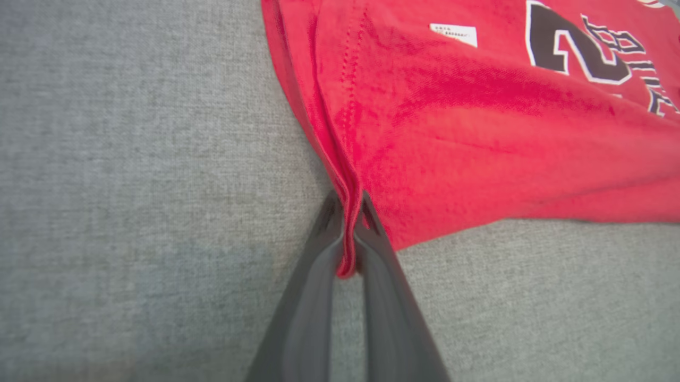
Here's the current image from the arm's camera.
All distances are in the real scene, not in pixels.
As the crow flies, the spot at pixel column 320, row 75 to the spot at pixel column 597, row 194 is 0.15 m.
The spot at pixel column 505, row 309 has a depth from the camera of 0.10 m.
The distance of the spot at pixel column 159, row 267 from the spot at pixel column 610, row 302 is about 0.19 m.
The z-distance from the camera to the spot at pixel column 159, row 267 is 0.07 m.
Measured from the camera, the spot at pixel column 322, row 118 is 0.10 m away.
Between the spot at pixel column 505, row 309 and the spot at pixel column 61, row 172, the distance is 0.16 m.
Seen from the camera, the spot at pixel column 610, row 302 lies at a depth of 0.12 m.
